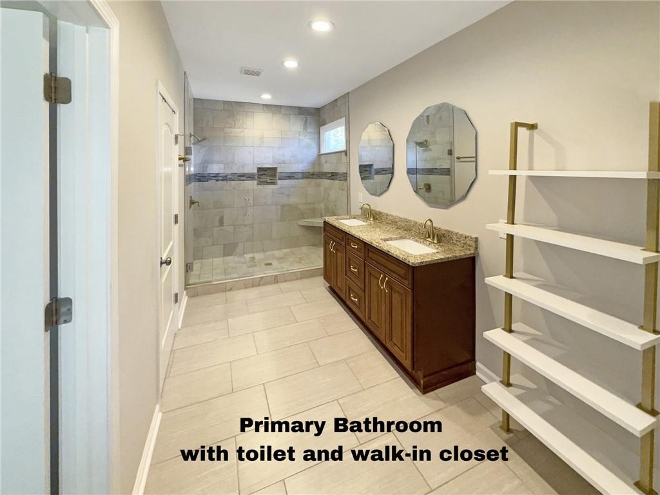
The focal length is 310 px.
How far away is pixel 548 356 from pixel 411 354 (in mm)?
768

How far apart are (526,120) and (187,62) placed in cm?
290

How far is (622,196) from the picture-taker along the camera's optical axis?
1.43 meters

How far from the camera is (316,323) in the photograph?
3.06 metres

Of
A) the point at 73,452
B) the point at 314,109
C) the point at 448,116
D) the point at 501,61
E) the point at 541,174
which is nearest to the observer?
the point at 73,452

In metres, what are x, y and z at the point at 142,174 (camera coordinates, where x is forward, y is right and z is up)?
(1.52, -0.90, 0.35)

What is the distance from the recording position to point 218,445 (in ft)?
5.57

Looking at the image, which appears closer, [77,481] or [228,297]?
[77,481]

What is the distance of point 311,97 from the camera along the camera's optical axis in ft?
14.3

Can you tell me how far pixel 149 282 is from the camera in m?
1.71

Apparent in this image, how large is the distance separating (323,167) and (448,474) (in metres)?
4.46

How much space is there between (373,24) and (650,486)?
2.82 metres

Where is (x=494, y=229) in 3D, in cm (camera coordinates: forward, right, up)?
(175, 91, 10)

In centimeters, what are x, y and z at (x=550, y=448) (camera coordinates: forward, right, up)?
(143, 100, -91)

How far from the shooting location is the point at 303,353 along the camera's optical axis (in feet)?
8.37

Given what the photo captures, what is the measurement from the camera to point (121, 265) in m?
1.22

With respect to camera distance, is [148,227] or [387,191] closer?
[148,227]

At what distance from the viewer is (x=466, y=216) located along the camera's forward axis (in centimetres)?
231

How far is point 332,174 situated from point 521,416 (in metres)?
3.93

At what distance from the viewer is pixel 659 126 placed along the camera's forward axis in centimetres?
116

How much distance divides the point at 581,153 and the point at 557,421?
1.36 meters

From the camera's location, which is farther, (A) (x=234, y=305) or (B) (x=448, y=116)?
(A) (x=234, y=305)

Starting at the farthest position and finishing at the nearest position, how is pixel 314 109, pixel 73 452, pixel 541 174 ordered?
pixel 314 109 > pixel 541 174 > pixel 73 452
